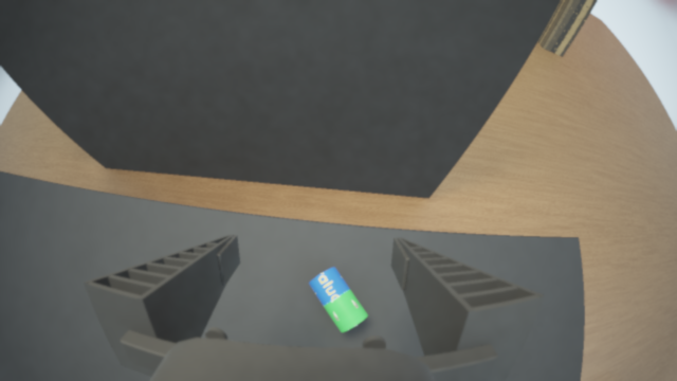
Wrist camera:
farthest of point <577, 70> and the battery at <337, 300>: Point <577, 70>
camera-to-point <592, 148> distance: 112.3 cm
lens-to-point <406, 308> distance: 21.7 cm
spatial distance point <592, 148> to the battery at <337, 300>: 187.1 cm
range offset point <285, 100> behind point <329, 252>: 33.0 cm
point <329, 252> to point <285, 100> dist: 43.4 cm
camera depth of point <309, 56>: 45.3 cm
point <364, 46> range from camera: 42.0 cm
